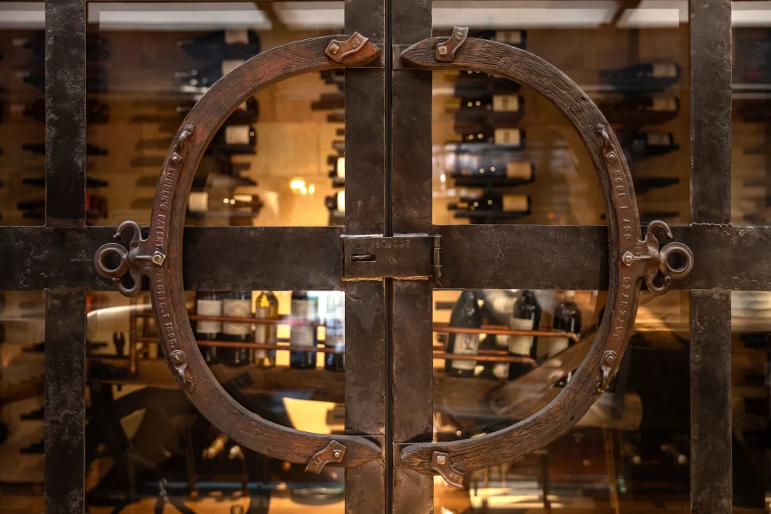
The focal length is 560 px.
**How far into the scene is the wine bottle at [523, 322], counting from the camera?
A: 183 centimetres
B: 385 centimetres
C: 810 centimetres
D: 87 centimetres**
A

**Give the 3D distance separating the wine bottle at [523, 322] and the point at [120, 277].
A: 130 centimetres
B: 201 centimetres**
A

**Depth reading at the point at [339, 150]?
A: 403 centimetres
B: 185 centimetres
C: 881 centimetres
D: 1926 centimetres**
B

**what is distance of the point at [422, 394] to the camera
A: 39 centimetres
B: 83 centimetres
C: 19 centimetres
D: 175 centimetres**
D

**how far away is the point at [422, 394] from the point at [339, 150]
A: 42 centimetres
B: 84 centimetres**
B

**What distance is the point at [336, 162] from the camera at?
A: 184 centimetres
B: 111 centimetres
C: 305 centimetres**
A

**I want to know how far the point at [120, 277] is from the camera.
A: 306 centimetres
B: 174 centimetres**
B

